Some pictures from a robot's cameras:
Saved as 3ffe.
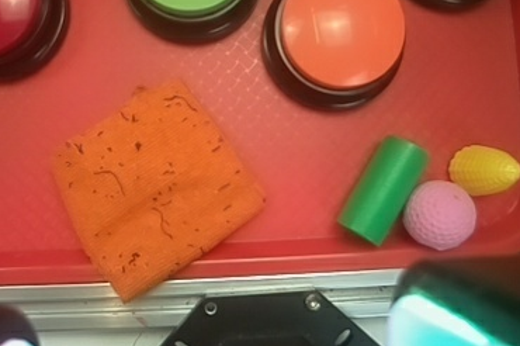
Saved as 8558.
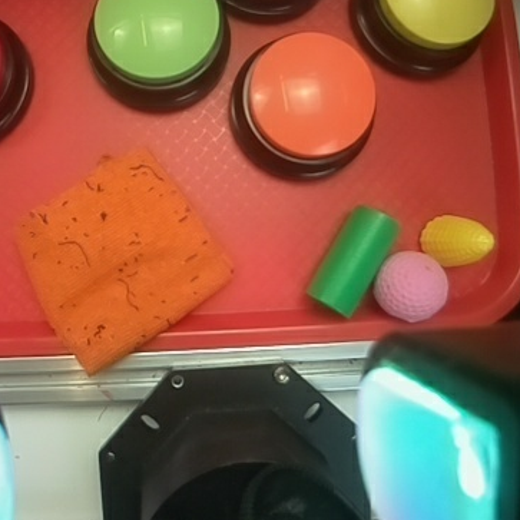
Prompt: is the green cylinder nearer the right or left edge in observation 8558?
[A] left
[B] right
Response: [B]

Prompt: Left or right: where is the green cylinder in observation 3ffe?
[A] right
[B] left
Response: [A]

